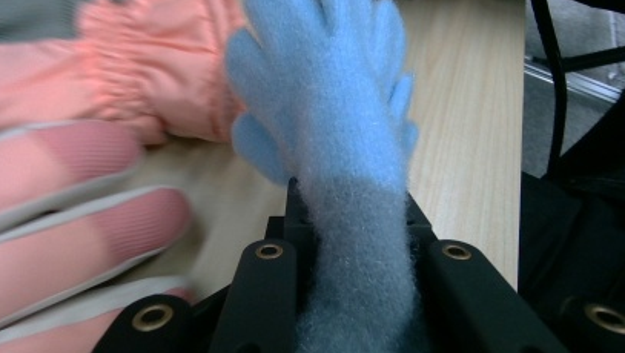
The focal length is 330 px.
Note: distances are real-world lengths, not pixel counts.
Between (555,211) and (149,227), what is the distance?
326 millimetres

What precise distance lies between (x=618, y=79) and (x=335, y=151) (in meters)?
1.790

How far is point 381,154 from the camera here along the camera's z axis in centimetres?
8.4

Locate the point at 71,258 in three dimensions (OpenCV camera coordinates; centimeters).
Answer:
(-7.8, 2.7, 10.6)

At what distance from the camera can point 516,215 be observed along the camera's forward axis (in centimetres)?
18.4

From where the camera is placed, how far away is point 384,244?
76 millimetres

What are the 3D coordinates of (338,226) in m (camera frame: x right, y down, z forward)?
(0.006, 0.012, 0.078)

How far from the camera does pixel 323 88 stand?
0.088 m

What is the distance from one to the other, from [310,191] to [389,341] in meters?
0.038

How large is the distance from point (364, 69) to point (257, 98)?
0.033 metres

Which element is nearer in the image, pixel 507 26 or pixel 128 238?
pixel 128 238

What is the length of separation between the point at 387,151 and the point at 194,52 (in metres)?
0.092

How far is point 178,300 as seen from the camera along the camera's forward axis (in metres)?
0.063

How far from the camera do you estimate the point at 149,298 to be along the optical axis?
63mm

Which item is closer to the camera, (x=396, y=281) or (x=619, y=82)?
(x=396, y=281)

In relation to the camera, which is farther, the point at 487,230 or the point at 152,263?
the point at 487,230

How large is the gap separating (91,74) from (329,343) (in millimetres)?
135

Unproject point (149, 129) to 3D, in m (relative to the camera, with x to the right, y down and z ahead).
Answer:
(-0.071, -0.020, 0.144)

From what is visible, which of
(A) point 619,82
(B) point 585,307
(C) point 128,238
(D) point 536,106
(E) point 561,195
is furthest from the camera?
(A) point 619,82

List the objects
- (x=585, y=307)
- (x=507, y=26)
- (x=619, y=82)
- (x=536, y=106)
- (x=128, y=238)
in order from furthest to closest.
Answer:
(x=619, y=82) > (x=536, y=106) > (x=507, y=26) > (x=128, y=238) > (x=585, y=307)

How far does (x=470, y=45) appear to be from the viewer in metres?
0.236

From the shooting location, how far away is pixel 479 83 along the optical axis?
0.221m

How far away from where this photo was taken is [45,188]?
10.5cm
